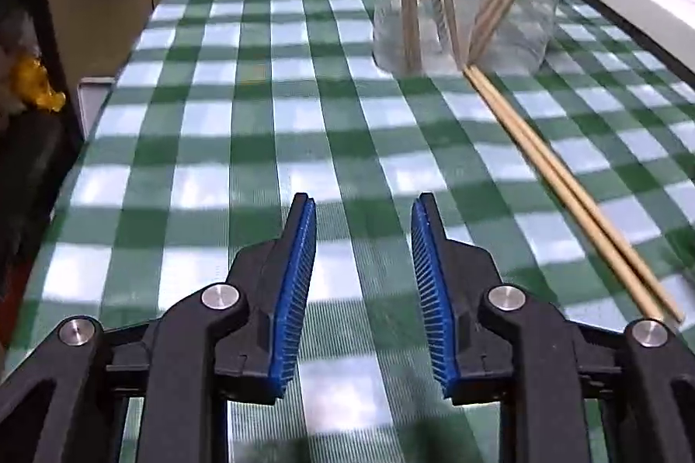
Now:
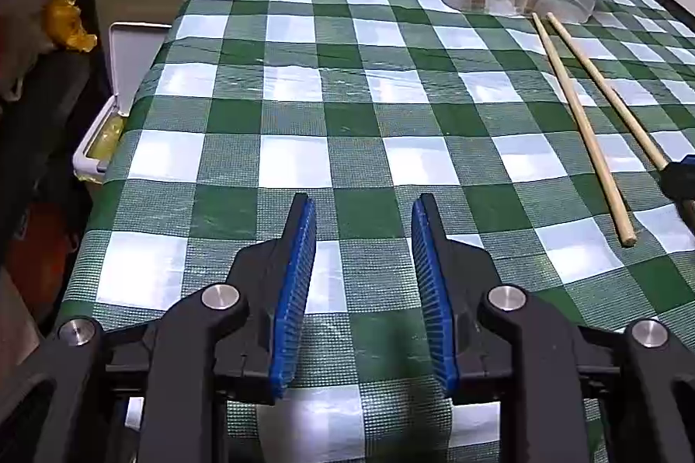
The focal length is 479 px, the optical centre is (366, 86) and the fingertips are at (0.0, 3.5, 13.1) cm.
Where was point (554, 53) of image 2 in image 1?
[494, 116]
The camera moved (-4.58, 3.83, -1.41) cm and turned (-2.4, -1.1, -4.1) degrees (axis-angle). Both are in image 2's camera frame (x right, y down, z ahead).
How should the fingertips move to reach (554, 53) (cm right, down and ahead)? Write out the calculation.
In image 1: (494, 116)
Lens distortion: too large to triangulate
Depth by eye ≈ 32.7 cm
Right of the camera ≈ 13.6 cm
Down from the camera ≈ -2.4 cm
Offset = (right, down, depth) - fingertips = (13.6, -2.4, 32.7) - (0.0, 3.5, 13.1) = (13.6, -5.9, 19.6) cm
Between the fingers? no
